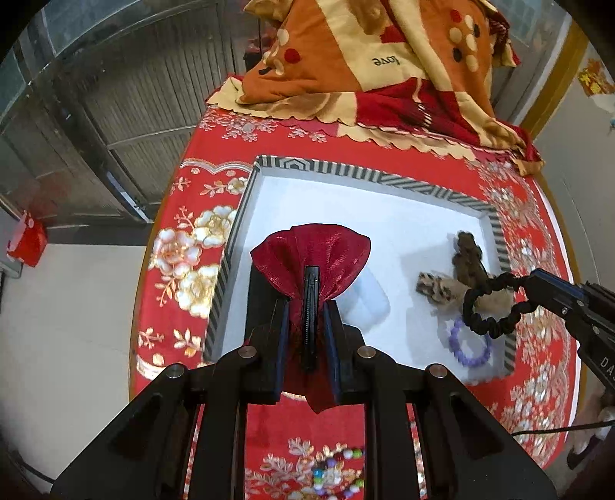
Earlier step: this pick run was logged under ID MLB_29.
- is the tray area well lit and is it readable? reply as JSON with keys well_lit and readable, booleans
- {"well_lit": true, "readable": true}
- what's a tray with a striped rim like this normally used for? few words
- holding or carrying small items
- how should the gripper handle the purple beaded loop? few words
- grip lightly, don't snap the string
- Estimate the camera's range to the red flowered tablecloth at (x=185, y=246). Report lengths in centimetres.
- 24.5 cm
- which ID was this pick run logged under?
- The pick run was logged under ID MLB_29.
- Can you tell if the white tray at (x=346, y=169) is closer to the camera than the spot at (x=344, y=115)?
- yes
